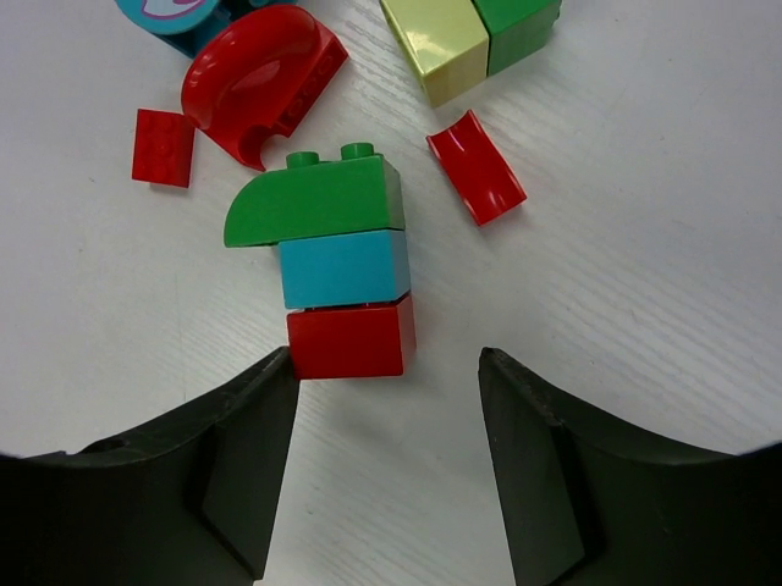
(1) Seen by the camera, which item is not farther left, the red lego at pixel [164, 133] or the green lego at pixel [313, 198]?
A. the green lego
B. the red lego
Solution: A
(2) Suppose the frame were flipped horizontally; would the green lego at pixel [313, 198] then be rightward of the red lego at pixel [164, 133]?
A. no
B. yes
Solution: A
